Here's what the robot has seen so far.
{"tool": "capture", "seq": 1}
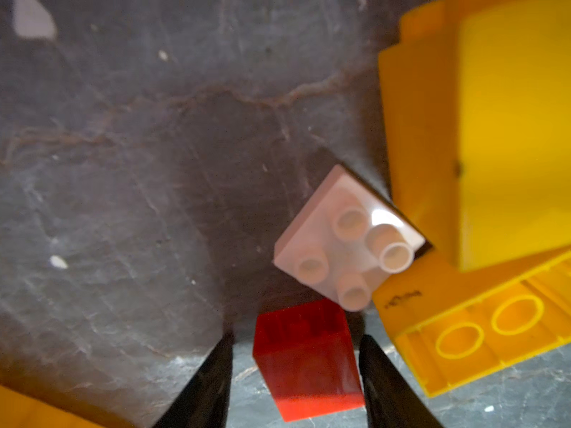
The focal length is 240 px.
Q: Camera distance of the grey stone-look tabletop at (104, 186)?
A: 7.1 cm.
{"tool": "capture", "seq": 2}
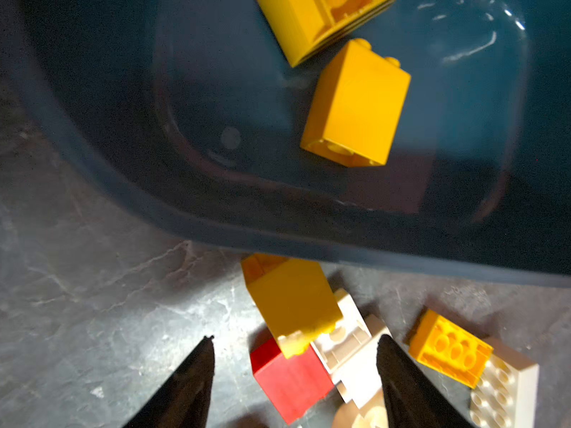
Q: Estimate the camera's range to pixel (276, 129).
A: 12.1 cm.
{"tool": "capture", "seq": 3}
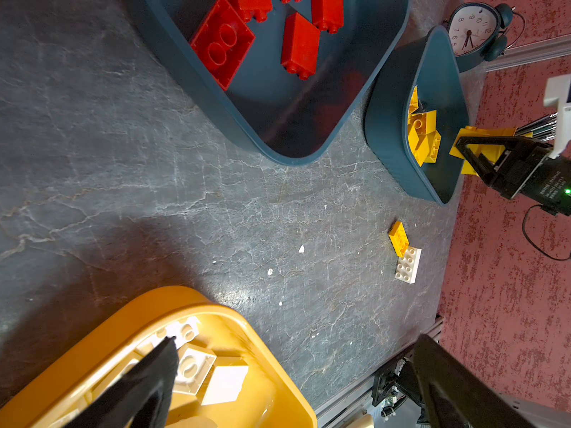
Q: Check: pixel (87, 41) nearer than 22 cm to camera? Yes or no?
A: Yes.
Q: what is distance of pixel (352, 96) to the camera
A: 20.7 cm.
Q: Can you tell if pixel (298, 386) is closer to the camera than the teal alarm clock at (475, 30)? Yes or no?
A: Yes.
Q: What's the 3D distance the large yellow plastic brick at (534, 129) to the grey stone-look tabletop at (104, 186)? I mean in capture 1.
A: 9.5 cm.
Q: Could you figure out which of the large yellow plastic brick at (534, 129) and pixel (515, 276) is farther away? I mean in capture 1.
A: Pixel (515, 276).
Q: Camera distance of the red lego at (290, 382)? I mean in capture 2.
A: 12.8 cm.
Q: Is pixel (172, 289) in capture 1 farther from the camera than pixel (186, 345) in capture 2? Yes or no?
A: No.
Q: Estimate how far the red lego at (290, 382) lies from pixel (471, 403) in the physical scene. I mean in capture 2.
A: 17.1 cm.
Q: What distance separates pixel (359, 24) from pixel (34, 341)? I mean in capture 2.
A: 20.4 cm.
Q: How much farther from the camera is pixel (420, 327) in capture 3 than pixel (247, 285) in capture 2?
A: 51.3 cm.
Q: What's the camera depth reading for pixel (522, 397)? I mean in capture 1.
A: 11.3 cm.
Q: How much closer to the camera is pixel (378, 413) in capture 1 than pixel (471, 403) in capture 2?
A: 11.1 cm.
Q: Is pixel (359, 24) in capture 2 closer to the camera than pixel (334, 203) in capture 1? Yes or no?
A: No.
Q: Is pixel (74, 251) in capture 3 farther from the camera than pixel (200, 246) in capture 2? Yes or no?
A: Yes.
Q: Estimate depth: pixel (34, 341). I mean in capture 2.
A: 11.0 cm.
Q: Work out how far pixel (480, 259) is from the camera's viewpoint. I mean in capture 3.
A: 67.3 cm.
